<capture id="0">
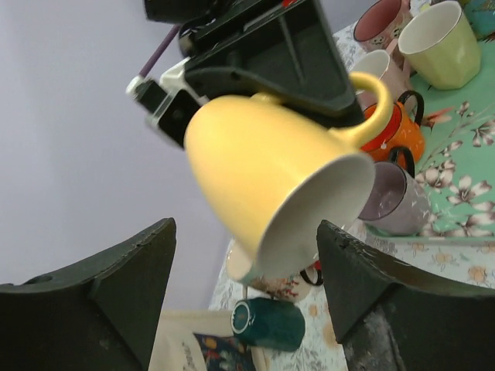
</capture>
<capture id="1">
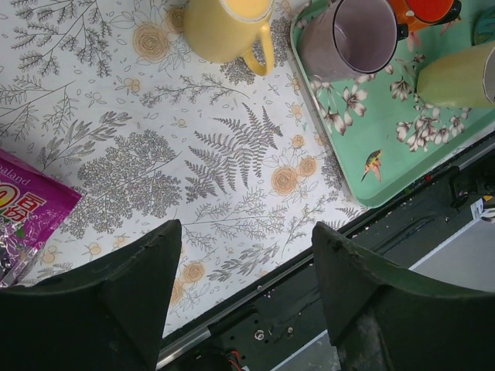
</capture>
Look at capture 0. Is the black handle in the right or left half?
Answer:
right
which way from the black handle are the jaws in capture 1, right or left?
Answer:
left
